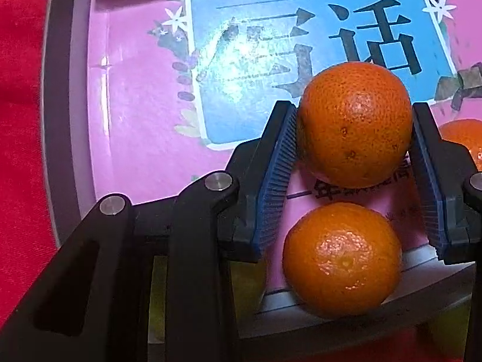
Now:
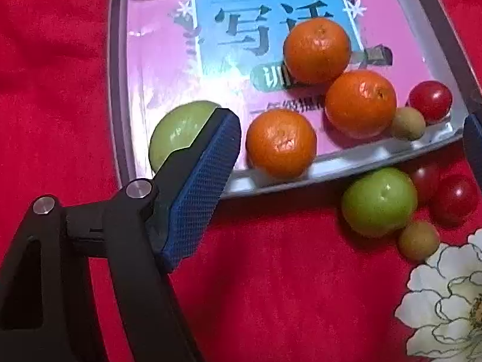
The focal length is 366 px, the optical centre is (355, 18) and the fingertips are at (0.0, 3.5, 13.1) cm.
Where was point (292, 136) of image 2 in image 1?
[362, 249]
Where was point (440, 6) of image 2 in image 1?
out of view
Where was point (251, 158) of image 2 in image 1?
[294, 288]
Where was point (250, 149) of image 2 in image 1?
[290, 276]
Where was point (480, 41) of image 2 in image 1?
out of view
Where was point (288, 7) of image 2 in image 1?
[341, 10]
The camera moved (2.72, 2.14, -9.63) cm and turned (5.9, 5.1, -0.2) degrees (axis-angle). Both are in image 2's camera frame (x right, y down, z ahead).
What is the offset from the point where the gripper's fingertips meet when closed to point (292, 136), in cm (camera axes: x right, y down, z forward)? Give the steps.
In image 1: (362, 249)
Lens distortion: too large to triangulate
Depth by eye ~ 17.9 cm
Right of the camera ~ -3.3 cm
Down from the camera ~ 6.1 cm
Offset = (right, down, depth) - fingertips = (-3.3, 6.1, 17.9) - (0.0, 3.5, 13.1) = (-3.3, 2.6, 4.8) cm
Is that point where the fingertips would close? no
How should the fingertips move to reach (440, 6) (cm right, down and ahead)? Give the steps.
In image 1: out of view, so can't triangulate
Depth by eye ~ 27.5 cm
Right of the camera = (x - centre x) * depth / focal length = (440 - 355) * 27.5 / 366 = 6.4 cm
Down from the camera = (y - centre y) * depth / focal length = (6 - 18) * 27.5 / 366 = -0.9 cm
Offset = (right, down, depth) - fingertips = (6.4, -0.9, 27.5) - (0.0, 3.5, 13.1) = (6.4, -4.4, 14.4) cm
Is that point where the fingertips would close? no
